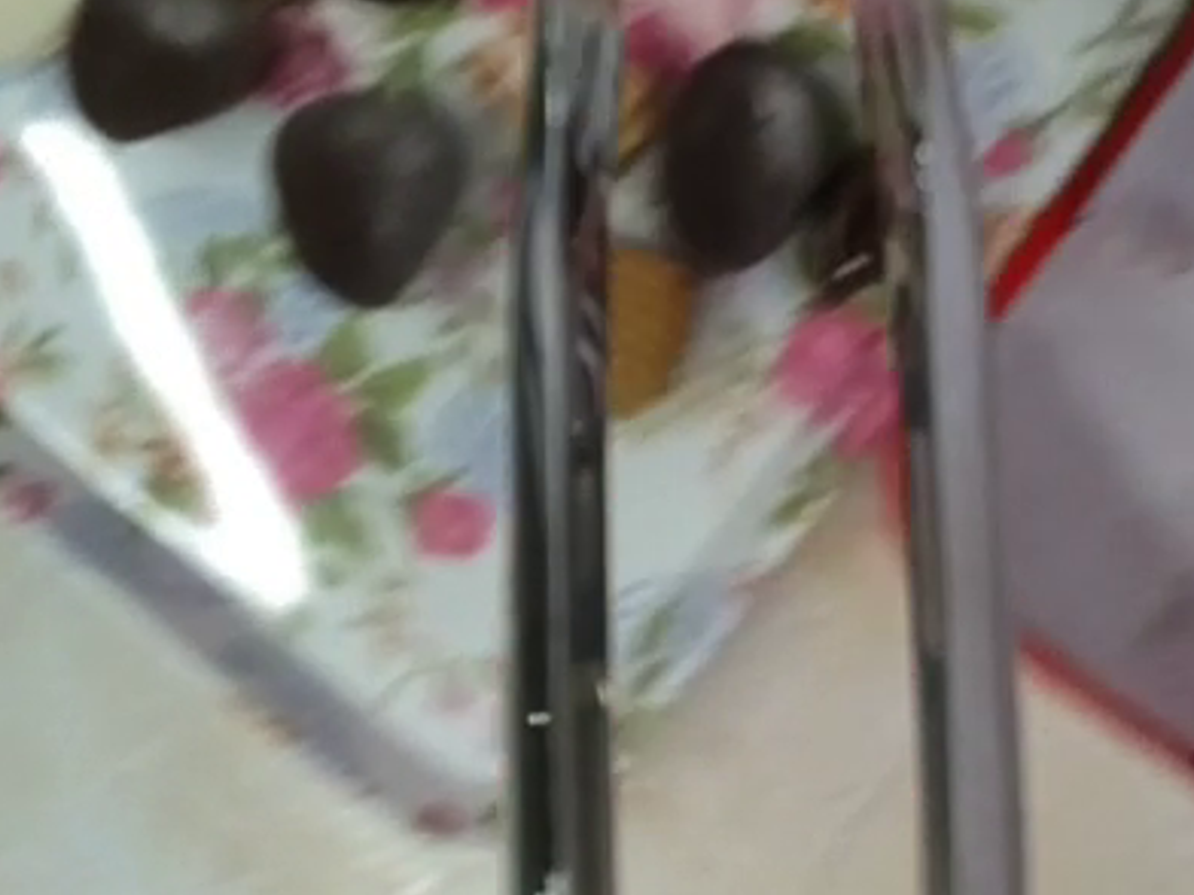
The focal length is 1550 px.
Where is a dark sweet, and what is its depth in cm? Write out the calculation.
Position in the image: (750, 147)
Opposite edges: (680, 254), (793, 59)
Span in the image = sqrt((793 - 680)^2 + (254 - 59)^2) = 225 px
True span: about 3.3 cm
Distance from the camera = focal length * true span / span in the image = 1550 * 3.3 / 225 = 22.7 cm
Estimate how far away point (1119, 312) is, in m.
0.24
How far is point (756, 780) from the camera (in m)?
0.25
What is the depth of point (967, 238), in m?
0.09
